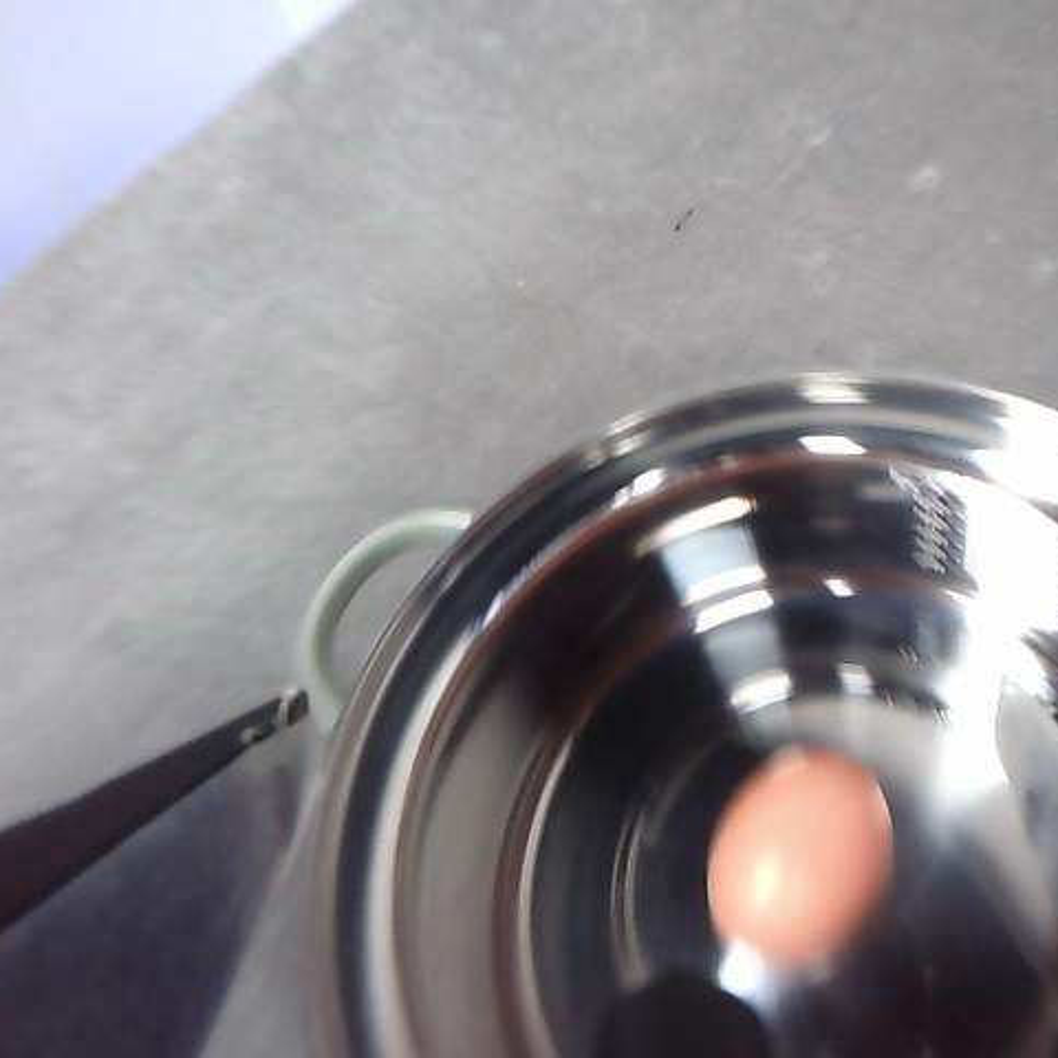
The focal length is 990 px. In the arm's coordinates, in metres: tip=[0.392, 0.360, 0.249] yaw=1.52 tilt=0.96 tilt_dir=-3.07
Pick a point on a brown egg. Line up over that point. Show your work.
Brown egg: pixel (801, 856)
Going straight down, the gripper lands at: (758, 940)
Gap right in the image: about 0.012 m
Gap up in the image: about 0.018 m
Image right, in the arm's axes = (cos(yaw), sin(yaw)) = (cos(1.52), sin(1.52)) = (0.051, 0.999)
Image up, in the arm's axes = (-sin(yaw), cos(yaw)) = (-0.999, 0.051)
Move = gap right * image right + gap up * image up = 0.012 * (0.051, 0.999) + 0.018 * (-0.999, 0.051) = (-0.017, 0.013) m
New position = tip + move = (0.392, 0.360) + (-0.017, 0.013) = (0.375, 0.373) m
Distance to move = sqrt((-0.017)^2 + 0.013^2) = 0.021 m
Lined up before the move (within 0.02 m)? 0.021 >= 0.02, so no
